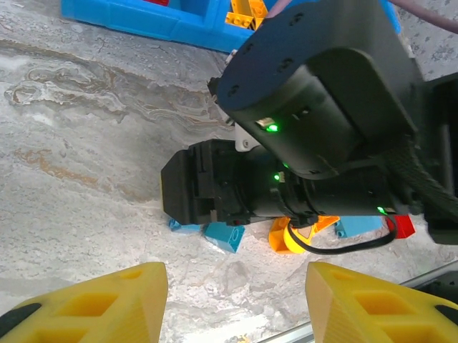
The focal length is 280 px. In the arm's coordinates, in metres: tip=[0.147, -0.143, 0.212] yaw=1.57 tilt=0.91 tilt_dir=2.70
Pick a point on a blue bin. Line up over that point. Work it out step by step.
Blue bin: pixel (191, 21)
Where the gripper would land: (132, 274)
Gap right in the image ≈ 0.021 m
Gap up in the image ≈ 0.266 m
Image right, in the arm's axes = (cos(yaw), sin(yaw)) = (cos(1.57), sin(1.57)) = (0.001, 1.000)
Image up, in the arm's axes = (-sin(yaw), cos(yaw)) = (-1.000, 0.001)
Move = gap right × image right + gap up × image up = 0.021 × (0.001, 1.000) + 0.266 × (-1.000, 0.001) = (-0.266, 0.021) m
Target = tip + move = (0.147, -0.143) + (-0.266, 0.021) = (-0.119, -0.122) m
Length of the move = √((-0.266)² + 0.021²) = 0.267 m
Lined up before moving (within 0.02 m)? 0.267 ≥ 0.02, so no
